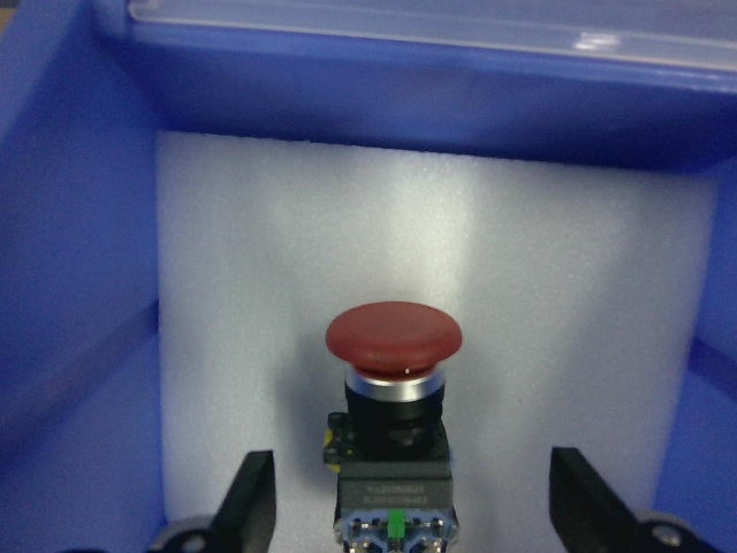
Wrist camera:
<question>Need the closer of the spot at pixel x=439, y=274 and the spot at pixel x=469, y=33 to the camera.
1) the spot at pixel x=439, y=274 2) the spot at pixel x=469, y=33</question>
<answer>2</answer>
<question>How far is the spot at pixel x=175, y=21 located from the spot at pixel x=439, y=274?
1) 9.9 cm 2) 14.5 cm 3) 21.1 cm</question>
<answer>1</answer>
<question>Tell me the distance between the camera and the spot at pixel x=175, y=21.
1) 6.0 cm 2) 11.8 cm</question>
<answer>2</answer>
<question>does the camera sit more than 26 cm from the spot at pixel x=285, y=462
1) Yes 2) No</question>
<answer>2</answer>
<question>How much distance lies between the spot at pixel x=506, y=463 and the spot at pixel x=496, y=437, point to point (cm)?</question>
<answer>1.1 cm</answer>
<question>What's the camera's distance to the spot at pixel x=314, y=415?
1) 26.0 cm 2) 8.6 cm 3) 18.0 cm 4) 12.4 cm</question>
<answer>3</answer>
